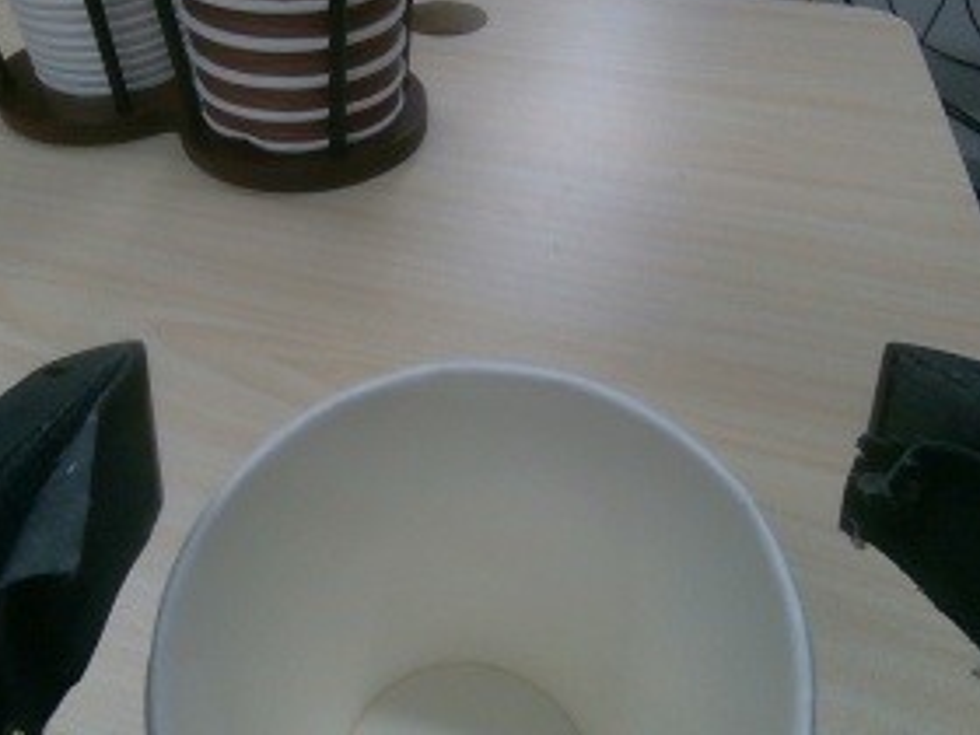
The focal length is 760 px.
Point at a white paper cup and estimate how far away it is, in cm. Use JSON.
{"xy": [481, 551], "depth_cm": 13.9}
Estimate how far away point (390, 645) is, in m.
0.155
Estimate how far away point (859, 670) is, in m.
0.167
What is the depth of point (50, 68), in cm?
33.1
